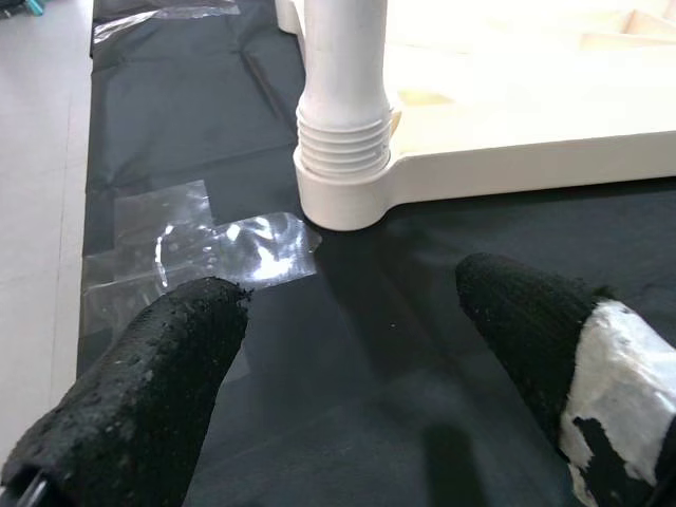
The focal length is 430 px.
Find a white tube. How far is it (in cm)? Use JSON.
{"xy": [343, 108], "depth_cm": 17.7}
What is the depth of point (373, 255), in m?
0.216
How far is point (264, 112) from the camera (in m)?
0.325
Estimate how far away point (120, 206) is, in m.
0.257
